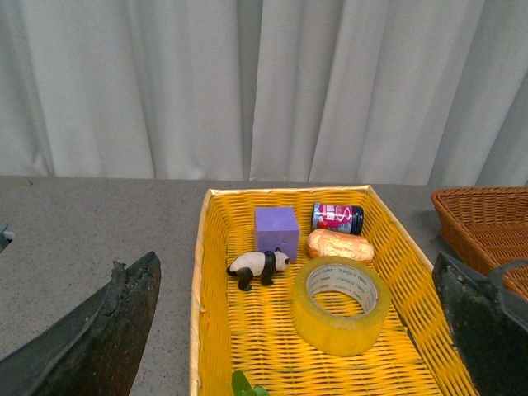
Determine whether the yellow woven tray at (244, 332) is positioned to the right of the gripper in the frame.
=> No
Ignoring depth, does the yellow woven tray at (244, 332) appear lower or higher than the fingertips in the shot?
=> Lower
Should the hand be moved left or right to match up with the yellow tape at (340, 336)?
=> right
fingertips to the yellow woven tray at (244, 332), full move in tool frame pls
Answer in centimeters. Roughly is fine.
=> left: 3, then down: 26, then forward: 18
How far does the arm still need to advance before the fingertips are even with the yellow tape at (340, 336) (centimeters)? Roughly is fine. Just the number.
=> 15
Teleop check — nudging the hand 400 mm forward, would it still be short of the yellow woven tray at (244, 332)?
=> No
